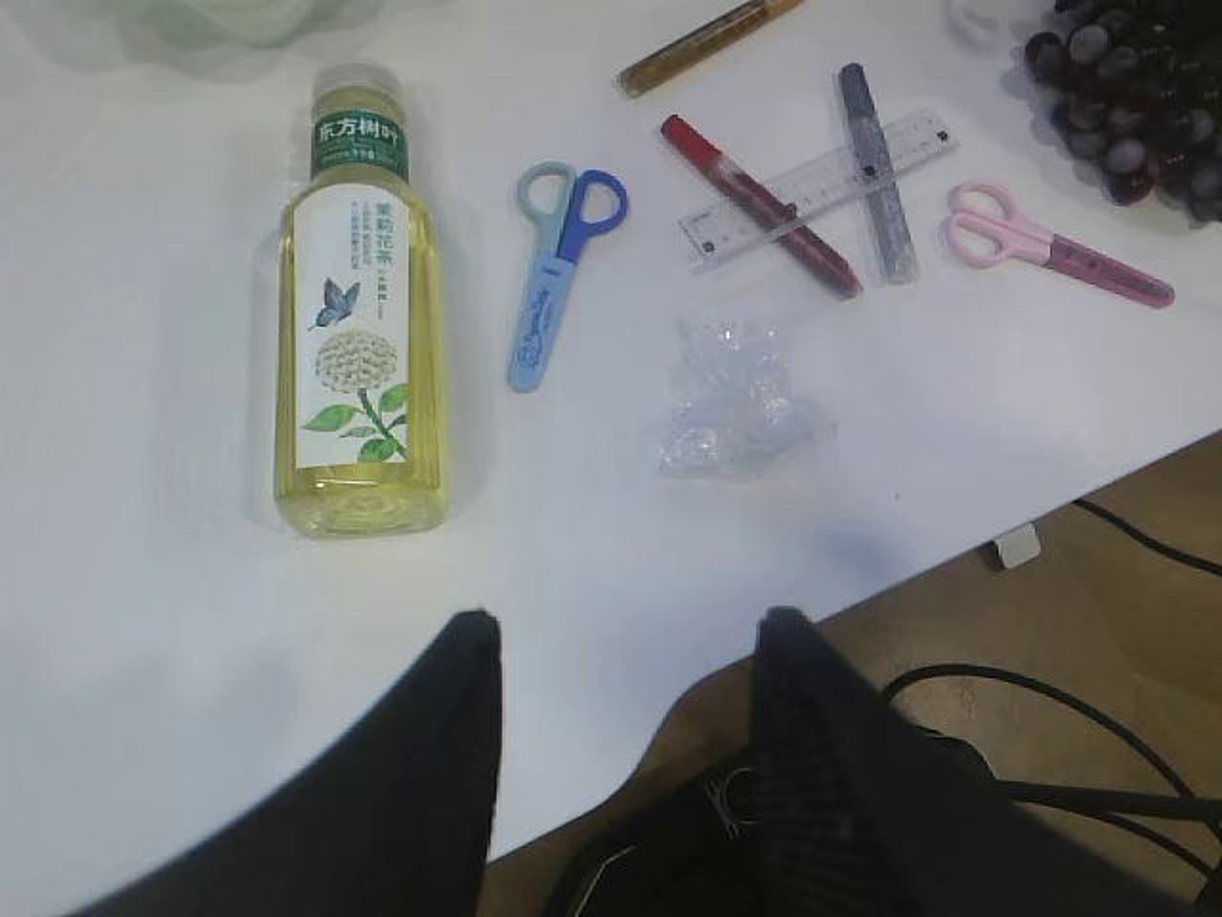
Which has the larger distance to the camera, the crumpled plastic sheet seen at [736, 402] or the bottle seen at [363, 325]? the crumpled plastic sheet
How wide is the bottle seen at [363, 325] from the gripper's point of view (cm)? 6.0 cm
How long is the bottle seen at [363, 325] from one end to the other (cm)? 19.6 cm
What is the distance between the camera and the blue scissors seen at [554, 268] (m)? 0.435 m
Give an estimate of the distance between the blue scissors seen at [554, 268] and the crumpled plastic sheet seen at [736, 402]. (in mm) 104 mm
